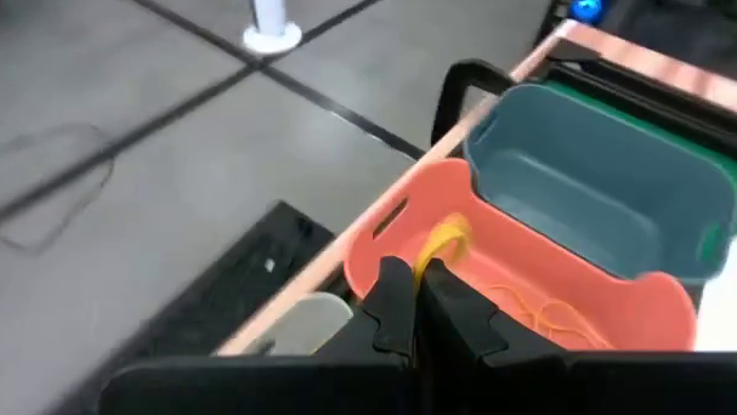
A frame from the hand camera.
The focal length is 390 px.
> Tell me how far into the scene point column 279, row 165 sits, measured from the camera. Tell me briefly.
1.53 metres from the camera.
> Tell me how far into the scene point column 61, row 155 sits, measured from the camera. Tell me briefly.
1.52 metres from the camera.
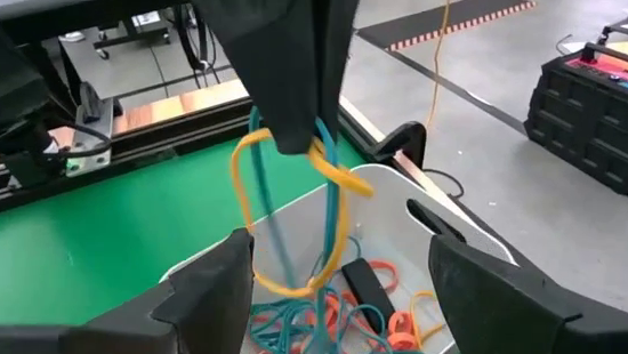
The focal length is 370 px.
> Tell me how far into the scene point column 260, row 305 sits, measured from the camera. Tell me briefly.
0.29 metres from the camera.
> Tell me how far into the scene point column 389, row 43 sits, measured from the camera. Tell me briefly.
2.81 metres from the camera.
